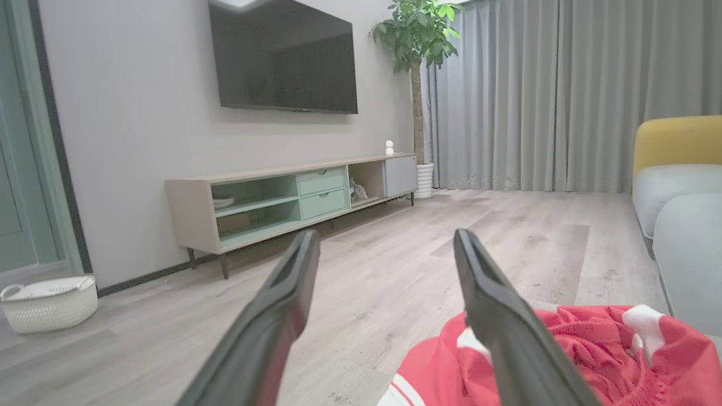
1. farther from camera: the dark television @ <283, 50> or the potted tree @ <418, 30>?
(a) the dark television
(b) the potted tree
b
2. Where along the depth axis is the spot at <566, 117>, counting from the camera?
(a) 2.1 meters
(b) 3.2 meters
b
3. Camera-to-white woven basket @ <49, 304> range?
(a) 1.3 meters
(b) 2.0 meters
a
